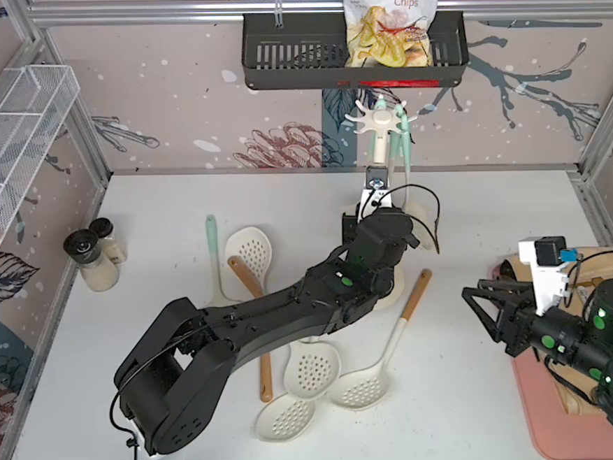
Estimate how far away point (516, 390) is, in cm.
88.7
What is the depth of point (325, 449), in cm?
82.9
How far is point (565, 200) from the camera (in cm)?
117.6
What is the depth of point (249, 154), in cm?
125.6
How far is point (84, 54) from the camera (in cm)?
104.5
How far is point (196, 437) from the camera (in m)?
0.525
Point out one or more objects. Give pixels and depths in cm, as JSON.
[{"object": "black lid pepper shaker", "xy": [82, 245], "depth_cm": 95.7}, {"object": "cream salt shaker", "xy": [114, 252], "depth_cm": 103.2}]
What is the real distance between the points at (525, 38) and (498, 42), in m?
0.055
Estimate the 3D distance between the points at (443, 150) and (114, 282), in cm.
81.0
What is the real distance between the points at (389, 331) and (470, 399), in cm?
18.1
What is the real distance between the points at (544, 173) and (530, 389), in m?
0.561
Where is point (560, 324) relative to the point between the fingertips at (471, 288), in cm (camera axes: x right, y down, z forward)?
7.5, 2.8, -10.2
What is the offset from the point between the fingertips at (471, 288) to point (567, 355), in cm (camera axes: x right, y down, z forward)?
7.8, 6.1, -11.3
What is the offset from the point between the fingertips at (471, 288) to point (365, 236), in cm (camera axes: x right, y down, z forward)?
-15.2, -7.5, -6.5
